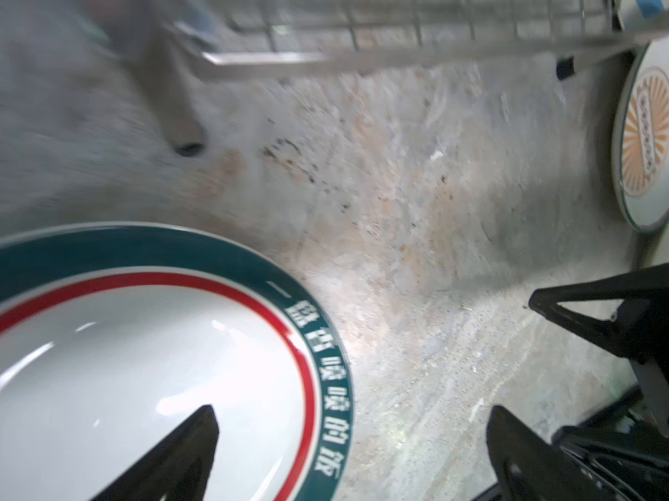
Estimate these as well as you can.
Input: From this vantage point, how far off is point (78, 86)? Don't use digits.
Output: twelve centimetres
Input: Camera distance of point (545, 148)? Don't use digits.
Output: twenty-four centimetres
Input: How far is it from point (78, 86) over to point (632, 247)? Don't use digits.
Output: fifty-two centimetres
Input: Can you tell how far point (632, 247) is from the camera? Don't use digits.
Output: thirty-two centimetres
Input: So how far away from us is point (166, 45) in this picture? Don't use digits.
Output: thirteen centimetres
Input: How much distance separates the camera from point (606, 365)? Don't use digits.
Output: thirty-two centimetres
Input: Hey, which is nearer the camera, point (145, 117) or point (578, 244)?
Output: point (145, 117)
